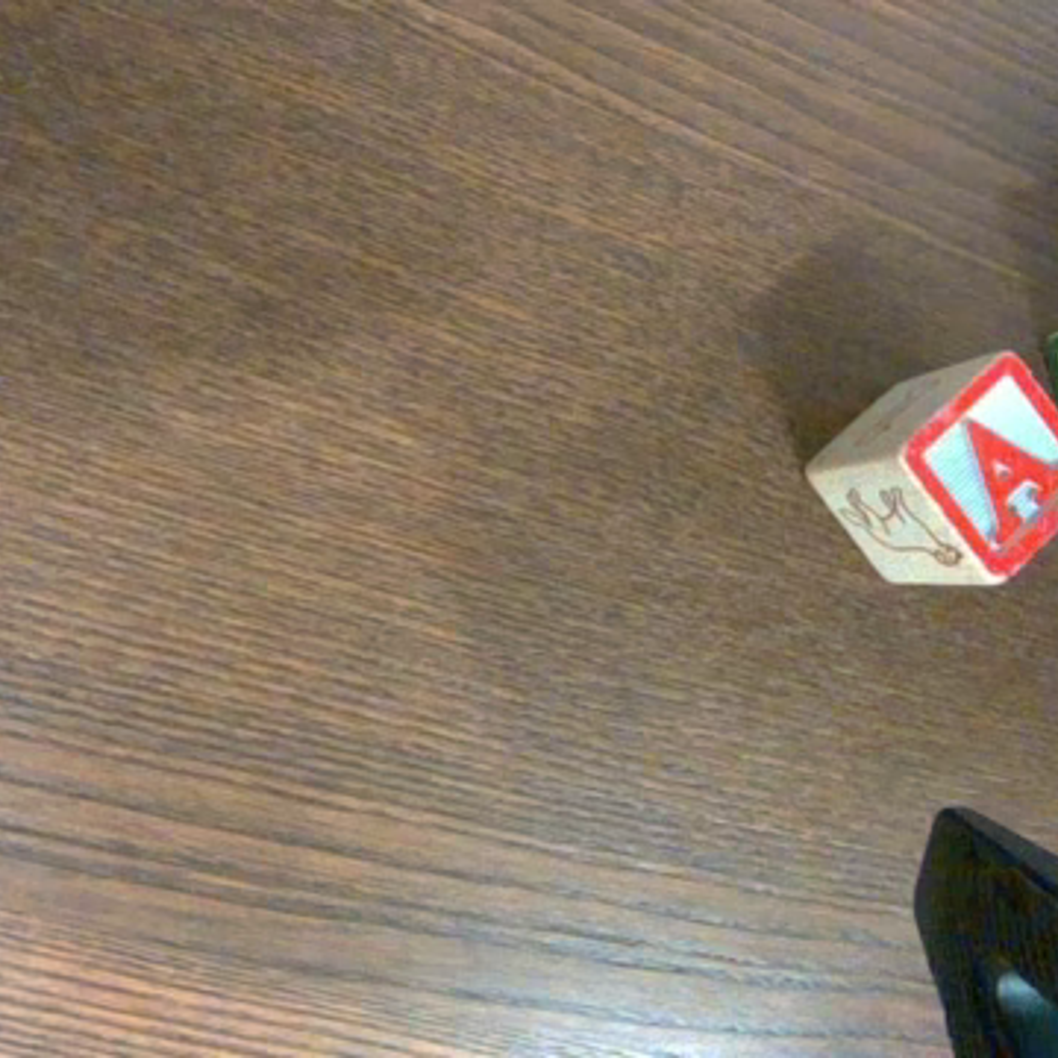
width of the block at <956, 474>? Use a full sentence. Side to side, the width of the block at <956, 474> is about 4.1 centimeters.
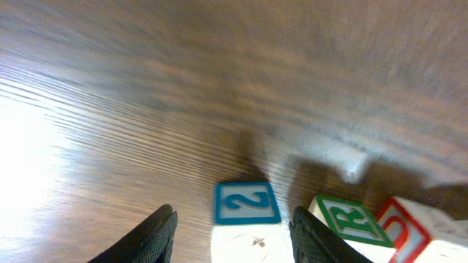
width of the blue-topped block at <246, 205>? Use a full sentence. Side to side, the width of the blue-topped block at <246, 205> is about 2.8 centimeters.
